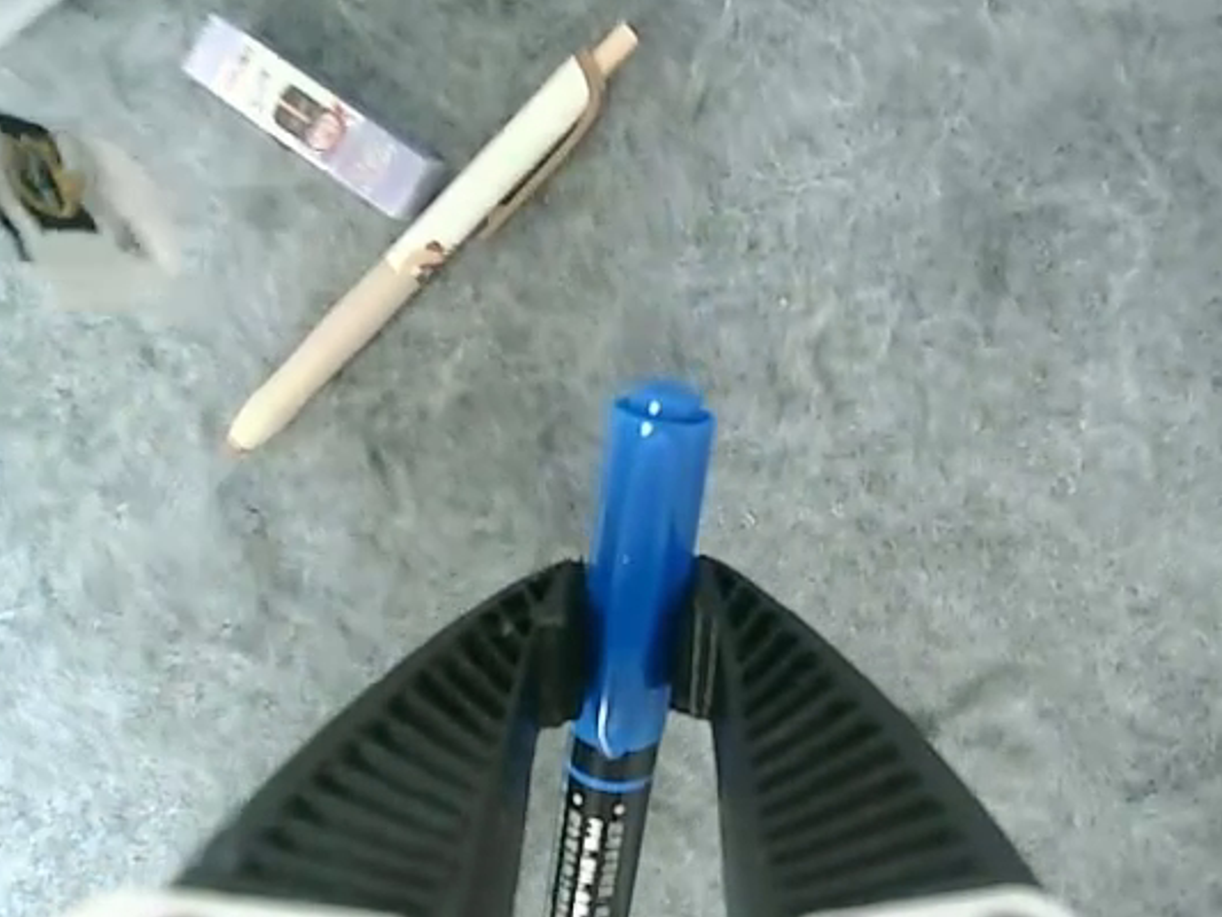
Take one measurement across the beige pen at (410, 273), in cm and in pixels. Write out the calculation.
Real span ~ 14.5 cm
Opposite edges: (244, 450), (636, 34)
Span in pixels = sqrt((636 - 244)**2 + (450 - 34)**2) = 572 px
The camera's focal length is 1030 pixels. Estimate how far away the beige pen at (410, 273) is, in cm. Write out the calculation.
Depth = focal length * real span / span in pixels = 1030 * 14.5 / 572 = 26.1 cm
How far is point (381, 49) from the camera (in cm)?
25.7
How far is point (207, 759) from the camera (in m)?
0.285
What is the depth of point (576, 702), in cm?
12.8
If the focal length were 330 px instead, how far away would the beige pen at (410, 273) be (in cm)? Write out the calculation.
Depth = focal length * real span / span in pixels = 330 * 14.5 / 572 = 8.4 cm
